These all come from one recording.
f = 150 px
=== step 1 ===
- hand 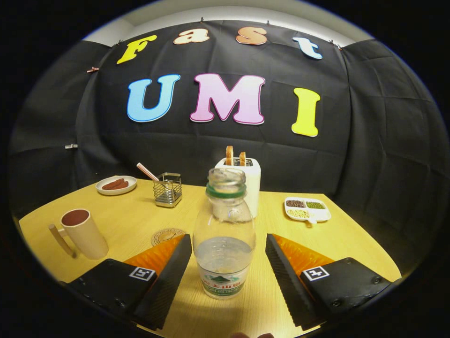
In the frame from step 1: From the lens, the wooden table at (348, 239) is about 26.9 cm away.
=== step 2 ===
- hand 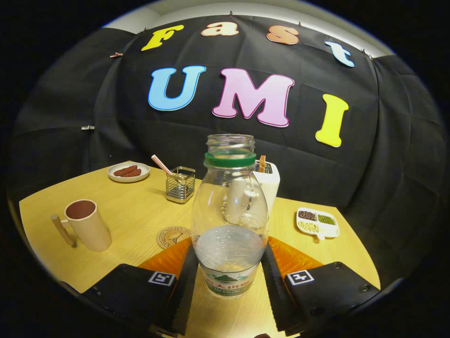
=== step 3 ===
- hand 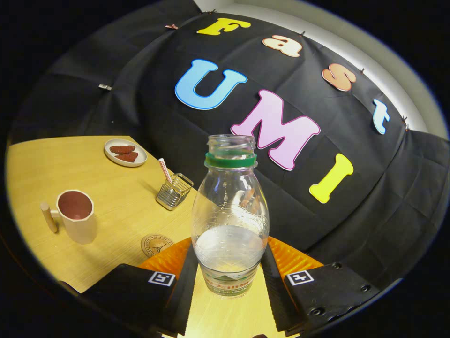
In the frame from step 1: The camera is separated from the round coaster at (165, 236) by 31.0 cm.
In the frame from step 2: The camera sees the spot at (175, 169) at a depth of 52.0 cm.
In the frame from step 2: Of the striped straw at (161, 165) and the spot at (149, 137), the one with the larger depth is the spot at (149, 137).
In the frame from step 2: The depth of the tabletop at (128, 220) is 32.9 cm.
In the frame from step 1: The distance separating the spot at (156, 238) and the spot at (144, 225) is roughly 6.9 cm.
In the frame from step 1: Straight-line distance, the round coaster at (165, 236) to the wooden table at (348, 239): 47.7 cm.
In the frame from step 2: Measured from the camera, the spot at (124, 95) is 73.9 cm away.
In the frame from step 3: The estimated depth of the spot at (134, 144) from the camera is 69.3 cm.
